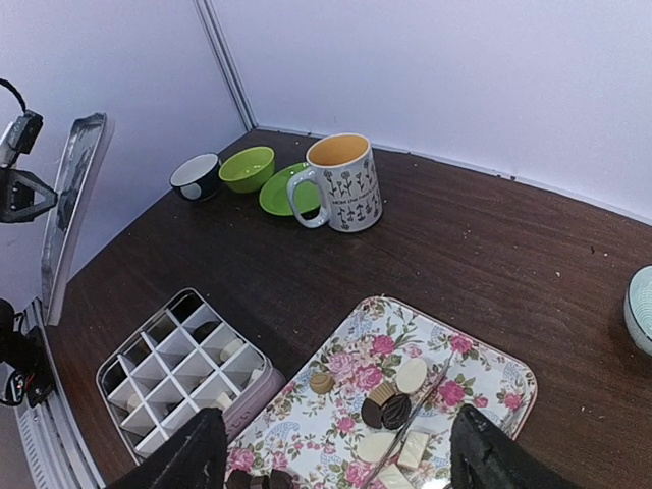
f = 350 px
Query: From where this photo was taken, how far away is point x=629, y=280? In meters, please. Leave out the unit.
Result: 0.324
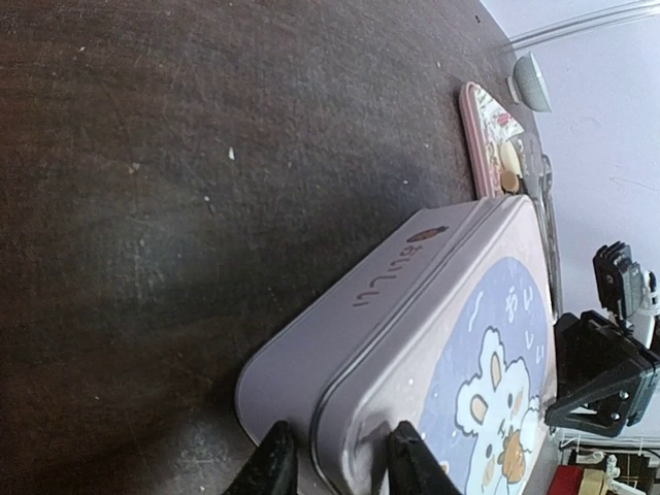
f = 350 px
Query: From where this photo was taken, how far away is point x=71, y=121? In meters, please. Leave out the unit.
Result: 0.082
